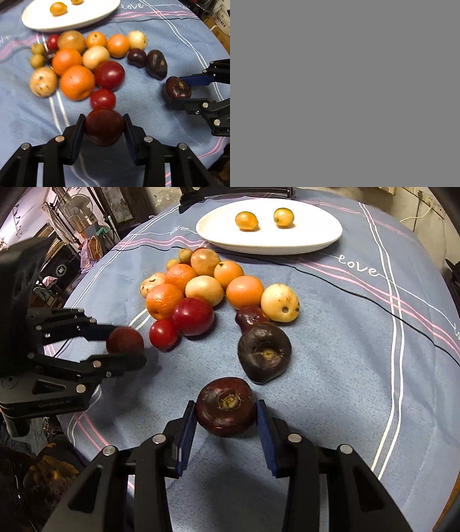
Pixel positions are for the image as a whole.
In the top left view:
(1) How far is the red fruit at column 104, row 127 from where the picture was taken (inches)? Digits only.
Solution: 3.8
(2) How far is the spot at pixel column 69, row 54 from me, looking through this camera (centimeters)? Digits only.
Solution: 14.7
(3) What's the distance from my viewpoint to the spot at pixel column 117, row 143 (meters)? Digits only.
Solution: 0.145
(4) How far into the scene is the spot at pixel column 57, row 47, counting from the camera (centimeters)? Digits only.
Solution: 17.6
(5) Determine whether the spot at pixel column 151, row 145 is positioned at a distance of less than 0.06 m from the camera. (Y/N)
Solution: N
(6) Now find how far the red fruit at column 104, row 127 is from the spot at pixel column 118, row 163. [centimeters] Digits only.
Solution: 7.4
